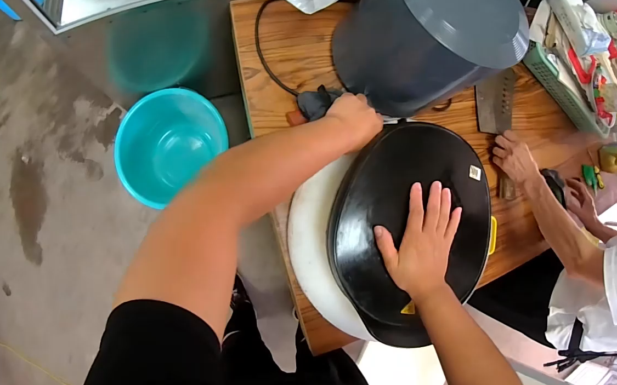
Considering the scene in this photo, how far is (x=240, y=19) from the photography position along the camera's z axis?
56.5 centimetres

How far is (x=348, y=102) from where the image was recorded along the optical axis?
0.477 m

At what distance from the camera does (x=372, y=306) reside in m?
0.467

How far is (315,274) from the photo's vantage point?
54.0cm

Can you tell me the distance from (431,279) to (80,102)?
138.6cm

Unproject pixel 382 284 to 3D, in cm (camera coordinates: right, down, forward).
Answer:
(10.5, 13.3, 46.4)

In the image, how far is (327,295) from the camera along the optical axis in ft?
1.774

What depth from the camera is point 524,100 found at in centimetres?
71.3

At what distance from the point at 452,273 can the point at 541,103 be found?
0.576 metres

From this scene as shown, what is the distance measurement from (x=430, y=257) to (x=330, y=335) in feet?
0.817

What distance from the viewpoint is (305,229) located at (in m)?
0.529

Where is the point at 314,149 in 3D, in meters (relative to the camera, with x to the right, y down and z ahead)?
(0.007, -0.050, 0.393)

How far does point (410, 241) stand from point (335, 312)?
196 mm

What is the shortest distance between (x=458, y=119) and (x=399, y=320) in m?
0.448

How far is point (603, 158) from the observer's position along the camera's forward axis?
747mm

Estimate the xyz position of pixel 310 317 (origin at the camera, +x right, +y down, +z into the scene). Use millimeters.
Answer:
(1, 222, 571)

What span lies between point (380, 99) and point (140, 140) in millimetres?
811

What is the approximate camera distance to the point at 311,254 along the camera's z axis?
53.6 centimetres
